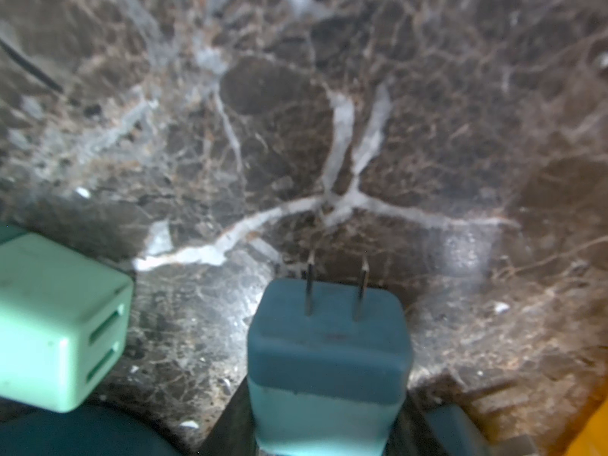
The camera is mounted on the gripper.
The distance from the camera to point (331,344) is 0.063 metres.
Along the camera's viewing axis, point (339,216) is 0.073 metres out.
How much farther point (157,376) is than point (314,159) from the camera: 0.042 metres.
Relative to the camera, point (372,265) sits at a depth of 0.078 metres.
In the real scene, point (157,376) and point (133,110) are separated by 0.097 metres, point to point.
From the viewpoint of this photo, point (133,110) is 0.070 metres away.
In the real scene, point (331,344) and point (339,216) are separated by 0.032 metres, point to point.
